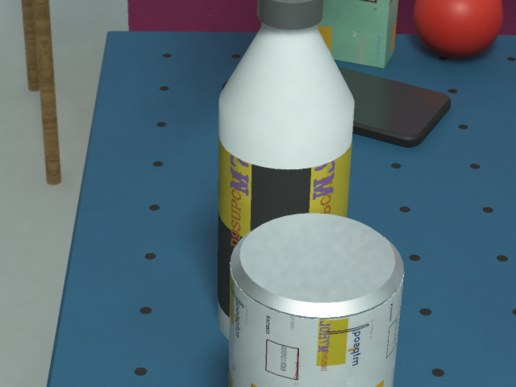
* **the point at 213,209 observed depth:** 79.8 cm.
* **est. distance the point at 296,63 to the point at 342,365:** 14.2 cm.
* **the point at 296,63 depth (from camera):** 61.0 cm.
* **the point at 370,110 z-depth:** 88.8 cm.
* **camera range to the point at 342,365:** 55.6 cm.
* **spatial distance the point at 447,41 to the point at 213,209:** 24.5 cm.
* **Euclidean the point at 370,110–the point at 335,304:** 36.2 cm.
